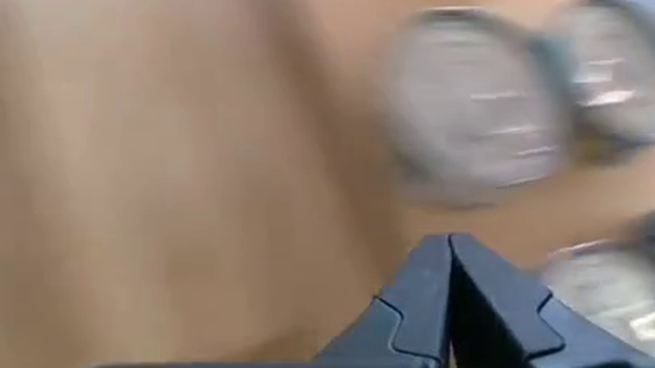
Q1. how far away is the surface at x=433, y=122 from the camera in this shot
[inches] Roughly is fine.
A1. 8

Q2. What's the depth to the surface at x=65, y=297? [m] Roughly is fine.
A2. 0.22

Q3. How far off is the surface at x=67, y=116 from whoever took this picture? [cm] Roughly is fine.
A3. 25

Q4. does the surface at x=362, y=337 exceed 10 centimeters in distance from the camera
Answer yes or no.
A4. no

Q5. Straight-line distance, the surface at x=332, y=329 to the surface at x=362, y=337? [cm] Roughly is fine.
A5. 18

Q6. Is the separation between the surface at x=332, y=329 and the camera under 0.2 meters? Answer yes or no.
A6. no

